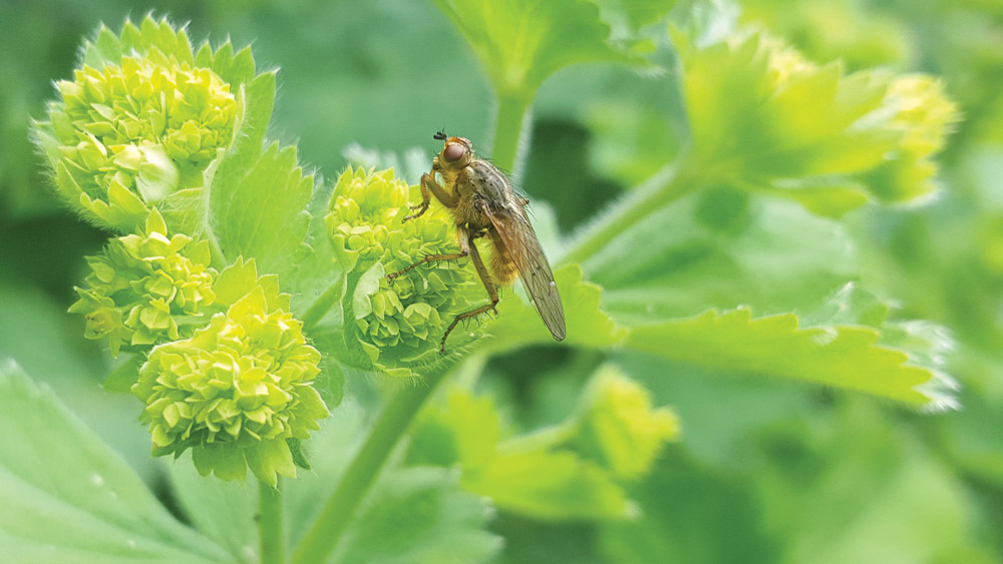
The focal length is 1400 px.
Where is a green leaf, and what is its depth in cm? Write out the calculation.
Position in the image: (791, 353)
Edge pixels: (635, 329), (936, 377)
Size in pixels = sqrt((936 - 635)**2 + (377 - 329)**2) = 305 px
Real size ~ 1.3 cm
Distance = focal length * real size / size in pixels = 1400 * 1.3 / 305 = 6.0 cm
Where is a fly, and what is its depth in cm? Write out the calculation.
Position in the image: (493, 223)
Edge pixels: (435, 133), (558, 340)
Size in pixels = sqrt((558 - 435)**2 + (340 - 133)**2) = 241 px
Real size ~ 1.1 cm
Distance = focal length * real size / size in pixels = 1400 * 1.1 / 241 = 6.4 cm
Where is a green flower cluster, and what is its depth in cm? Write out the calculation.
Position in the image: (172, 273)
Edge pixels: (127, 25), (244, 474)
Size in pixels = sqrt((244 - 127)**2 + (474 - 25)**2) = 464 px
Real size ~ 1.7 cm
Distance = focal length * real size / size in pixels = 1400 * 1.7 / 464 = 5.1 cm
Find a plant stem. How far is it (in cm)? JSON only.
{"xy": [635, 208], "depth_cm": 6.8}
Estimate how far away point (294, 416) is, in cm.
4.9
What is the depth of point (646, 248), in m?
0.068
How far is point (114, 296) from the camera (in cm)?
5.1
